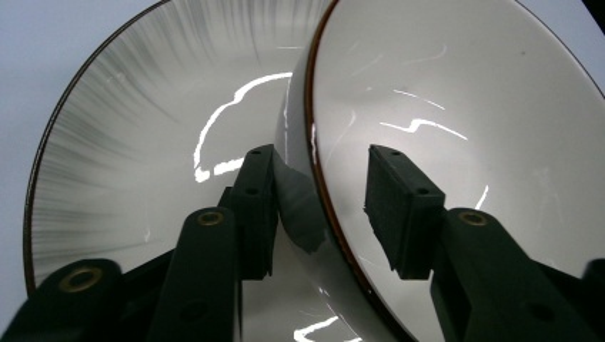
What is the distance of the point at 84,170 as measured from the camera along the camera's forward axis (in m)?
0.09

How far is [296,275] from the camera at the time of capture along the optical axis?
11.5 cm

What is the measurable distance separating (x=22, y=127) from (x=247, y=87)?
8.1 centimetres

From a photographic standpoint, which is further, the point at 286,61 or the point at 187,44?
the point at 286,61

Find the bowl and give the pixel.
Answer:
(463, 107)

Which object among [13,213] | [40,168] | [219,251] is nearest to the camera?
[219,251]

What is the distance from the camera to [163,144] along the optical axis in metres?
0.11

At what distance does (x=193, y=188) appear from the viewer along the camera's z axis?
0.360 feet

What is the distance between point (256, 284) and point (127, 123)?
0.07 m

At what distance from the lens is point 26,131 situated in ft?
0.35

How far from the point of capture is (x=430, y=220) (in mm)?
67

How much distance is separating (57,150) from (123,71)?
0.03 m

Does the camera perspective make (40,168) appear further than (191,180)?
No

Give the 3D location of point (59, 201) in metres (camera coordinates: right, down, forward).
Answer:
(-0.063, 0.008, 0.079)

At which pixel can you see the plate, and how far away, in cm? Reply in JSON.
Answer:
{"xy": [129, 143], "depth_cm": 10.0}

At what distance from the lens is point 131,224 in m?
0.10

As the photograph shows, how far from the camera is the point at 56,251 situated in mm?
76

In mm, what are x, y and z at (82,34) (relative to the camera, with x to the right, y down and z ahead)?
(-89, -55, 124)
